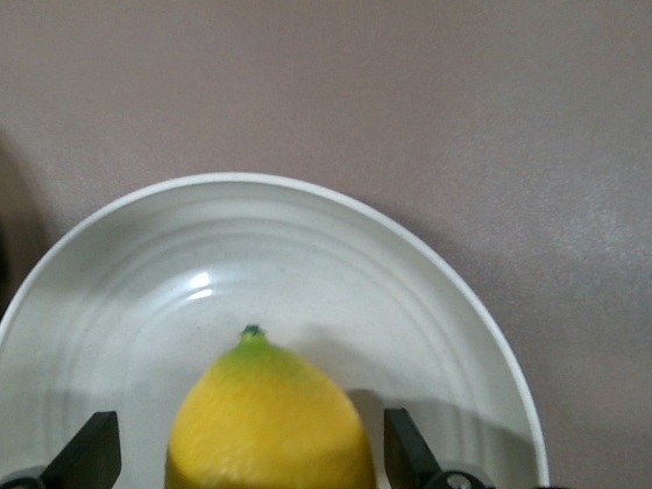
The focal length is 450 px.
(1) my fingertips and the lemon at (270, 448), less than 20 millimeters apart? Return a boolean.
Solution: False
